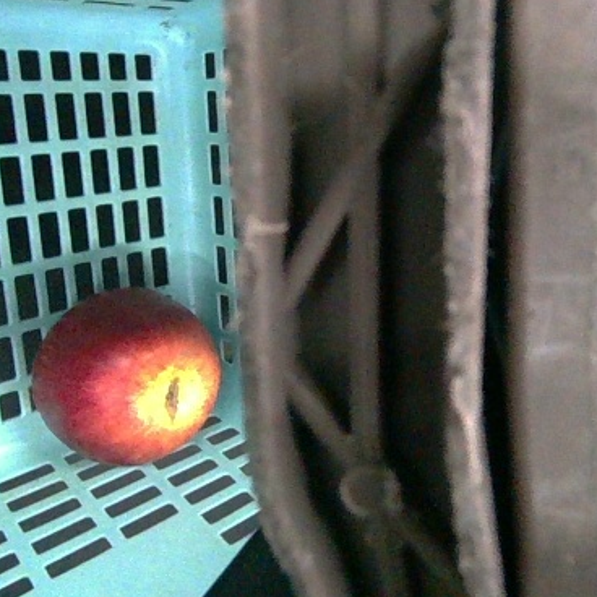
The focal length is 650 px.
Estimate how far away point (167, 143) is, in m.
0.32
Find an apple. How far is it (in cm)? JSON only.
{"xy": [125, 378], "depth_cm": 25.3}
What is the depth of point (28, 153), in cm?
27.8
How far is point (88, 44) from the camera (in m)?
0.29
